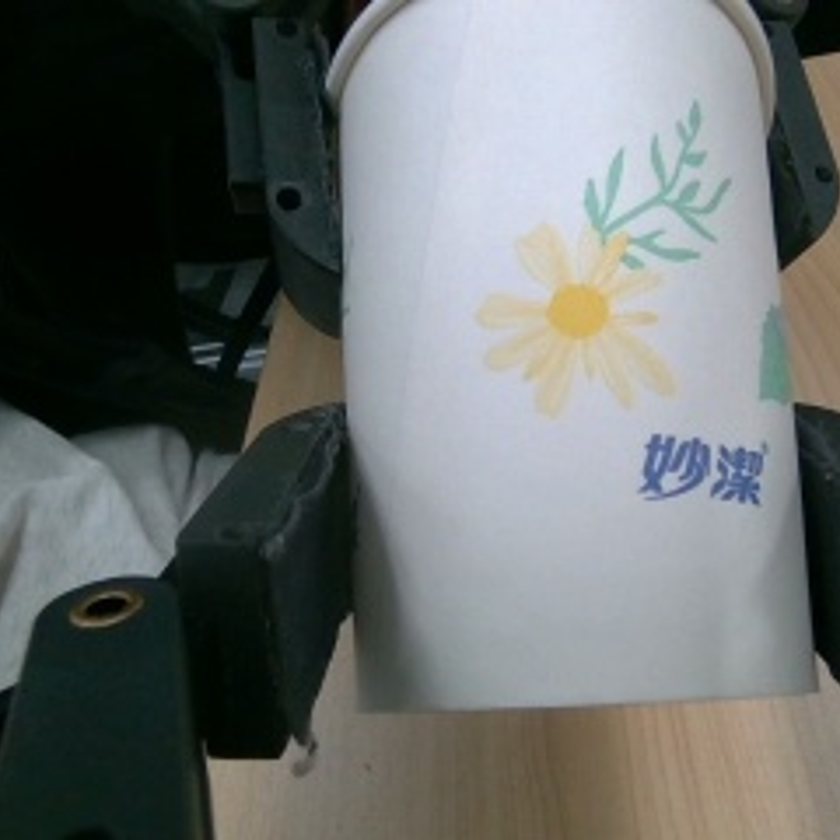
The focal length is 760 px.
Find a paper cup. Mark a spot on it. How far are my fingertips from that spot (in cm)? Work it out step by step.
Where the fingertips would meet: pixel (562, 463), depth ≈ 11.2 cm
Paper cup: pixel (579, 561), depth ≈ 7.4 cm
Ahead = object depth - fingertip depth = 7.4 - 11.2 = -3.8 cm
Right of the fingertips ≈ -0.1 cm
Down from the fingertips ≈ 0.7 cm
Straight-line distance = √(ahead² + right² + down²) = √((-3.8)² + (-0.1)² + 0.7²) = 3.9 cm
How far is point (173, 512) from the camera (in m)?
0.286
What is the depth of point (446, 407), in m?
0.079
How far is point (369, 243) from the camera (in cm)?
8.7
